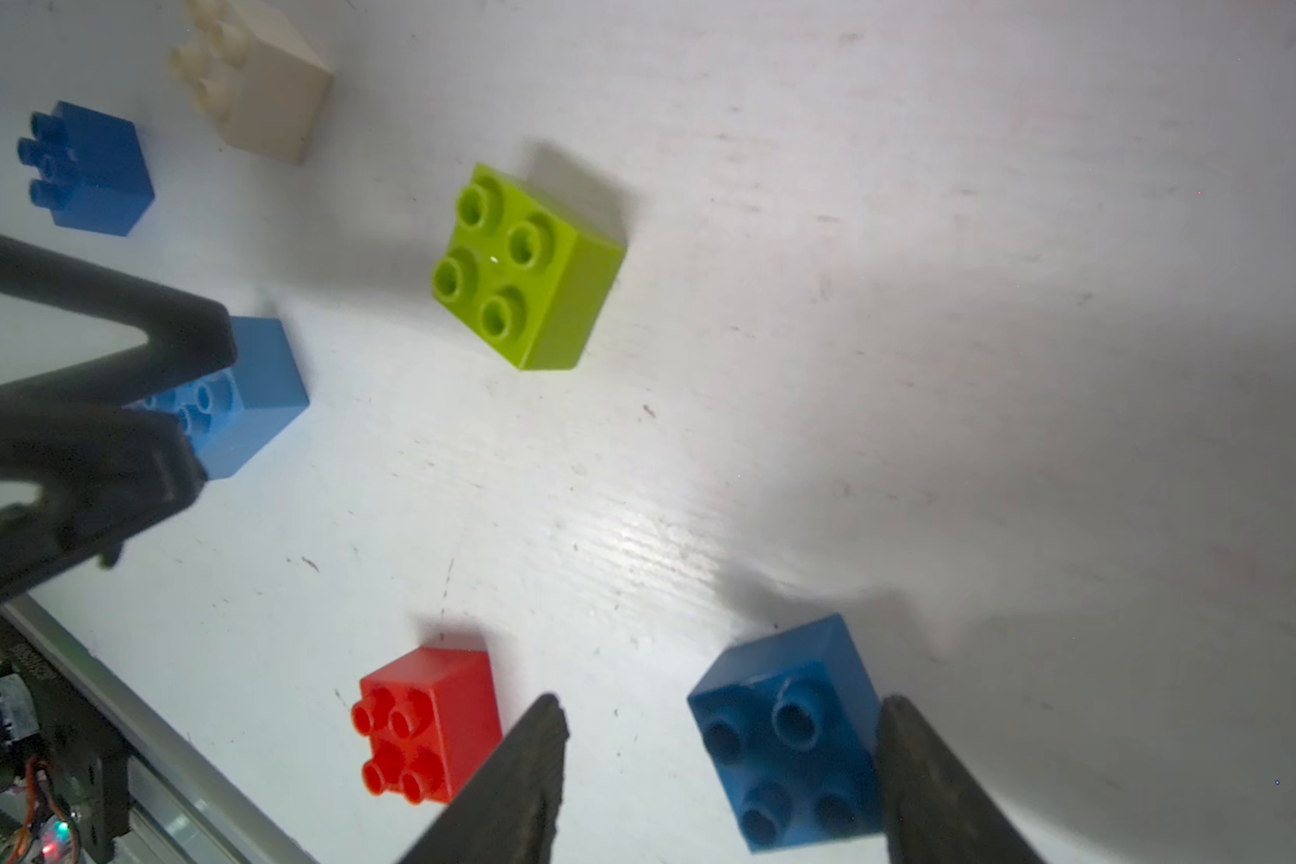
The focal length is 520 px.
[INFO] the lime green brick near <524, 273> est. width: 4 centimeters
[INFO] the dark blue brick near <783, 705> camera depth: 10 centimeters
